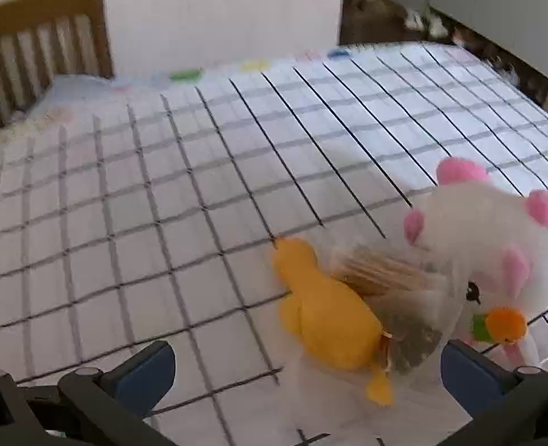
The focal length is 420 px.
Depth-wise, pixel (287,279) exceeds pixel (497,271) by 0.05 m.
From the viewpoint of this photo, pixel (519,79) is 1.96 m away.
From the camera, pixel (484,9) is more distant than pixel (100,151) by 1.55 m.
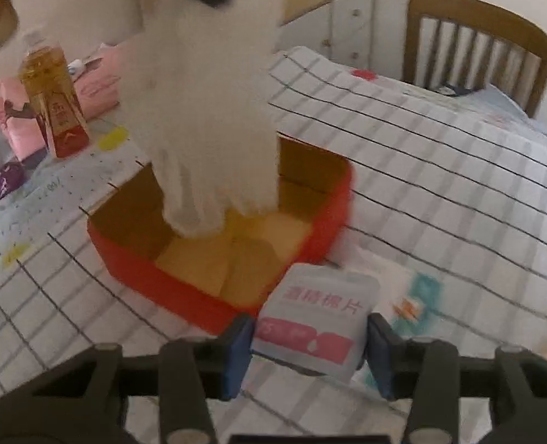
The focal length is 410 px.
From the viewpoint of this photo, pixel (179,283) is 0.29 m away.
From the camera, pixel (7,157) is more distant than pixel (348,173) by 0.19 m.
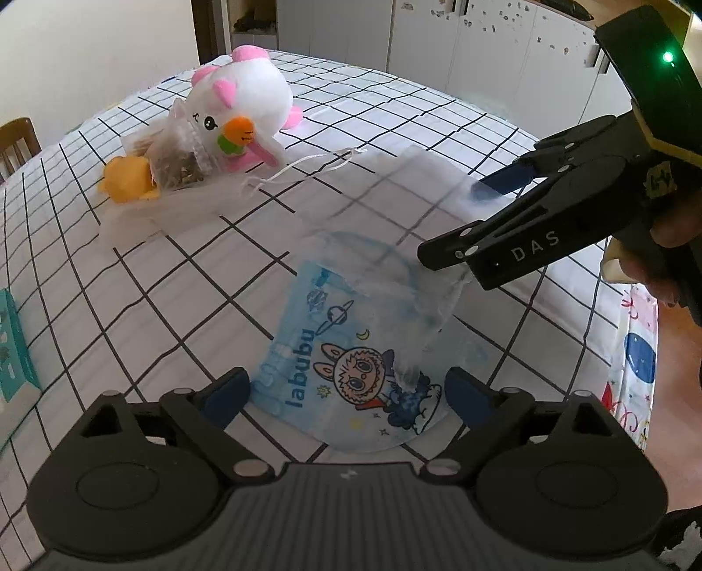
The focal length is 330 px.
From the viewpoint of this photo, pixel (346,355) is 0.16 m away.
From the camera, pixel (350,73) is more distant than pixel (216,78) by 0.21 m.
